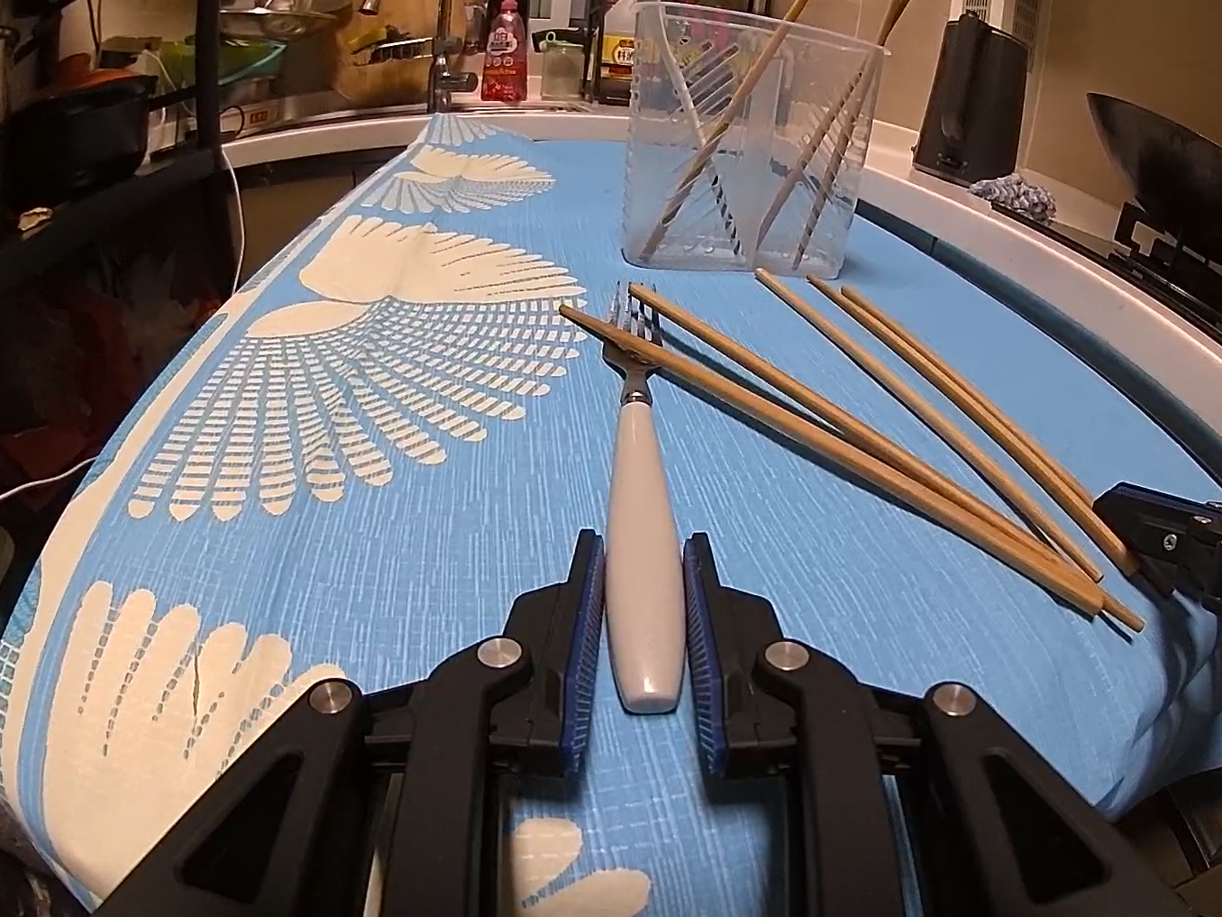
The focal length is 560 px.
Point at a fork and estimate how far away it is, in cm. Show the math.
Pixel: (641, 473)
Edge pixels: (606, 528), (674, 526)
Span in the image = sqrt((674 - 606)^2 + (528 - 526)^2) = 68 px
Actual span: about 1.6 cm
Distance = focal length * actual span / span in the image = 560 * 1.6 / 68 = 13.2 cm
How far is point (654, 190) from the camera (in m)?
0.296
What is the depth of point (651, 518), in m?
0.130
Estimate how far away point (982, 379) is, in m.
0.241
